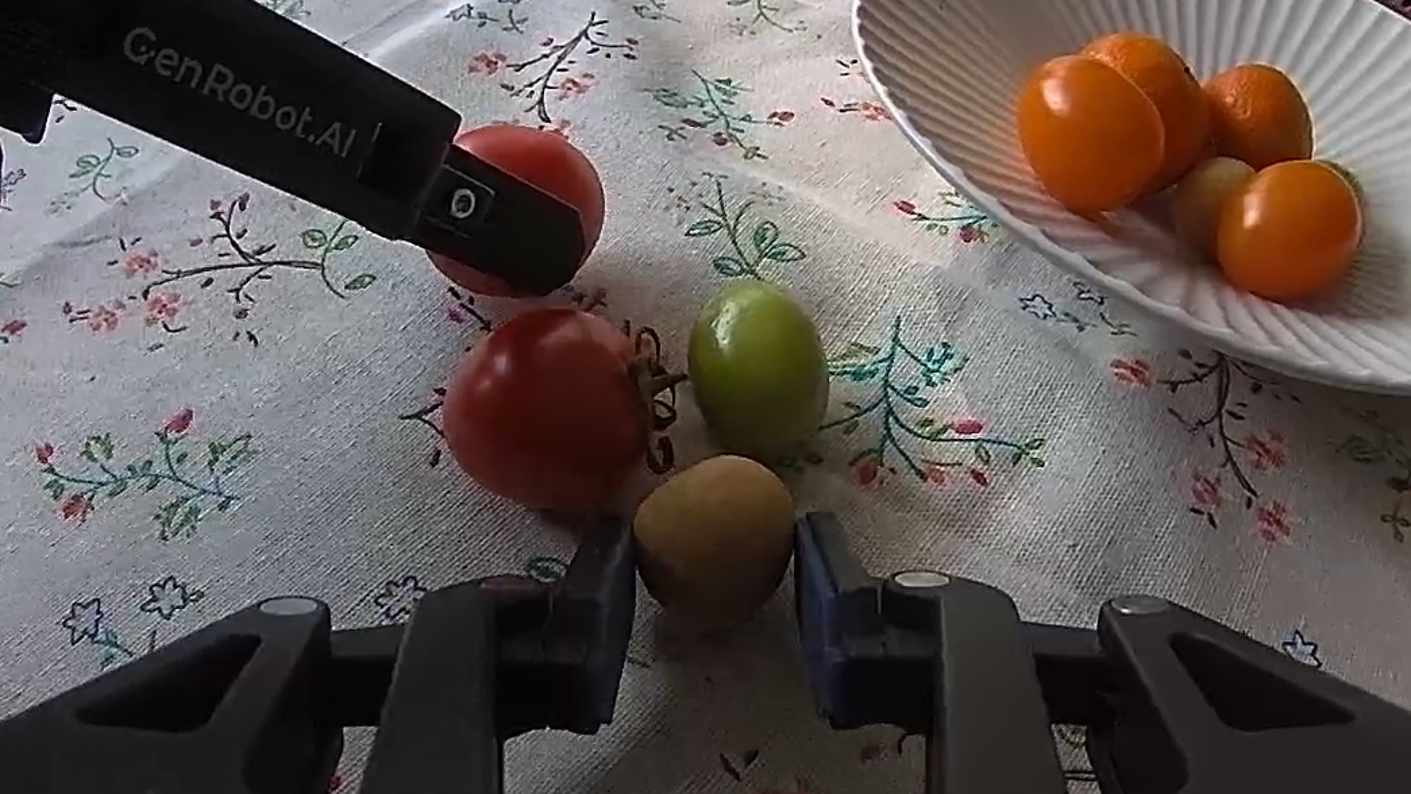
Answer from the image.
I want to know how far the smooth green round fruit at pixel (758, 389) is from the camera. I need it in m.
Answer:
0.179 meters.
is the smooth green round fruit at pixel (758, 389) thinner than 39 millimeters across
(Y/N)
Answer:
Y.
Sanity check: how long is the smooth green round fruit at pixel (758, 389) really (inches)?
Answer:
1.4 inches.
